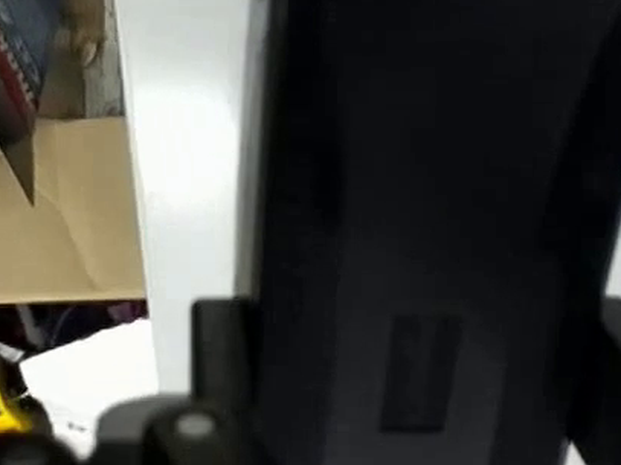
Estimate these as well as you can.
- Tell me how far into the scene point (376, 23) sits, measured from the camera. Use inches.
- 5.4in
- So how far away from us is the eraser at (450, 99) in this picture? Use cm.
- 14.2cm
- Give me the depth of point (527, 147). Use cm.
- 14.6cm
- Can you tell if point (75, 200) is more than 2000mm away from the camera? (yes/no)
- no
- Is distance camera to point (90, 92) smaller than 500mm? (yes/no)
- no
